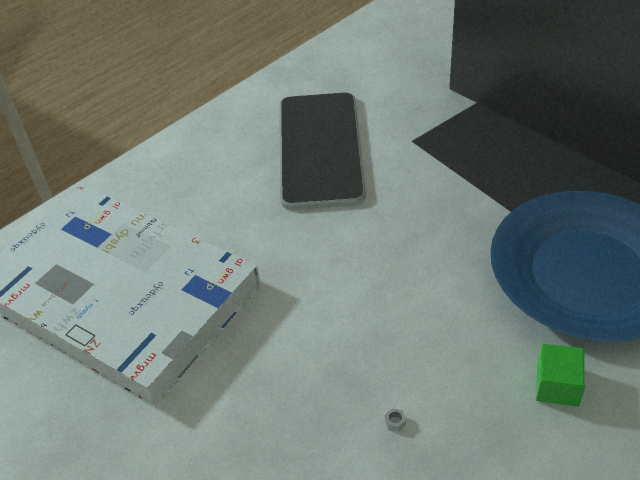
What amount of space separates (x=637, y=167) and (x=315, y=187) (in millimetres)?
271

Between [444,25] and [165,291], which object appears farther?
[444,25]

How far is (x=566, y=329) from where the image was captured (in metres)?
0.577

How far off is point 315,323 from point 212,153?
0.731 feet

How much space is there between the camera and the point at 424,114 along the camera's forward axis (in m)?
0.777

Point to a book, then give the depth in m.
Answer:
(121, 291), 0.618 m

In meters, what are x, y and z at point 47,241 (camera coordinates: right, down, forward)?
(-0.219, 0.001, 0.659)

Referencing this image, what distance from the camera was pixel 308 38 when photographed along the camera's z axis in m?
2.456

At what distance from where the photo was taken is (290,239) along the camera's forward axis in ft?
2.224

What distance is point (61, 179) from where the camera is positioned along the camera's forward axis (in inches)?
82.37

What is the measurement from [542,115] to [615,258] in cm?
16.1

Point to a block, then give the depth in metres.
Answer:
(560, 375), 0.543 metres

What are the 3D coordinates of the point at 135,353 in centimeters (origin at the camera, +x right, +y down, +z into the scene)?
(-13.0, 8.0, 57.8)

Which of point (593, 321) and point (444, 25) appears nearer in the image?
point (593, 321)

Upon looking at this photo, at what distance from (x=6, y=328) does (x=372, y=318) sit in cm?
28.1

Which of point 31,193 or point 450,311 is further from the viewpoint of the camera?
point 31,193

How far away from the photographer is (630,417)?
0.546 m

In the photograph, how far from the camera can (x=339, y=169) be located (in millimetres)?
720

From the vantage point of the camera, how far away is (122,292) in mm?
617
